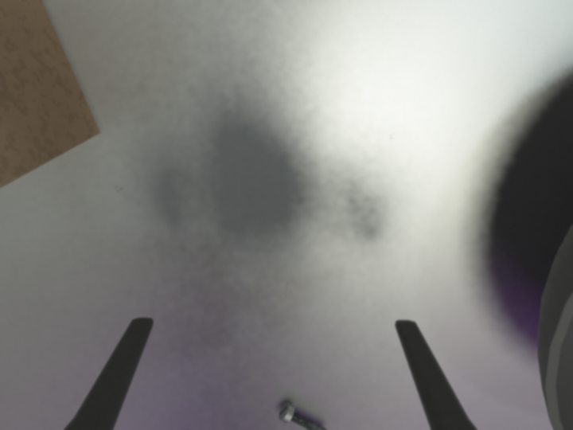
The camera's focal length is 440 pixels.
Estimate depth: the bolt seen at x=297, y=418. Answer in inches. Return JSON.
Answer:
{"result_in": 8.8}
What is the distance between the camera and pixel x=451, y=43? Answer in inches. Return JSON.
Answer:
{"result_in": 6.0}
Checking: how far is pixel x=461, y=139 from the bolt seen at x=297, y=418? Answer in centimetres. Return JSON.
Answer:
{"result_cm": 15.6}
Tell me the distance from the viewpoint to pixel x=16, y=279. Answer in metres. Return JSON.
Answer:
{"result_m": 0.205}
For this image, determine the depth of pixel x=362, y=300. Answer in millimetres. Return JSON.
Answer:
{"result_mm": 199}
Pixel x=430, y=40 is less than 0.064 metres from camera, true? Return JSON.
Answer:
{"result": false}
